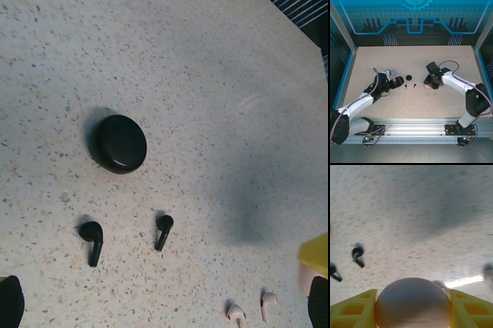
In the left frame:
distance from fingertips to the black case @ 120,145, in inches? 6.4 inches
